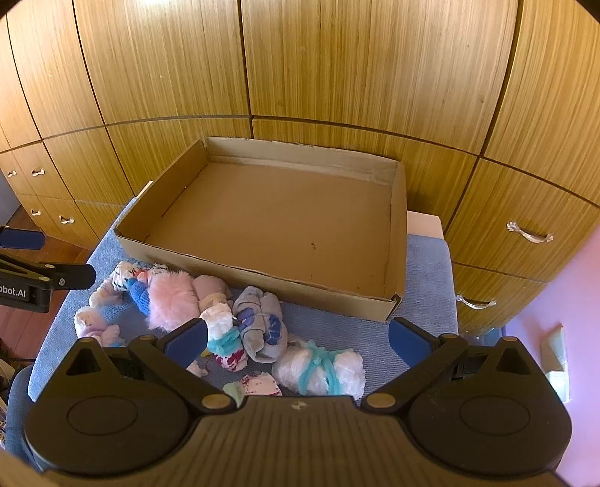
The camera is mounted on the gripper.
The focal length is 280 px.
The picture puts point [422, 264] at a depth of 28.4 centimetres.
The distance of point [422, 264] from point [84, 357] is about 29.8 centimetres.
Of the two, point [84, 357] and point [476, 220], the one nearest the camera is point [84, 357].
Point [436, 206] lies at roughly 37.6 centimetres from the camera.
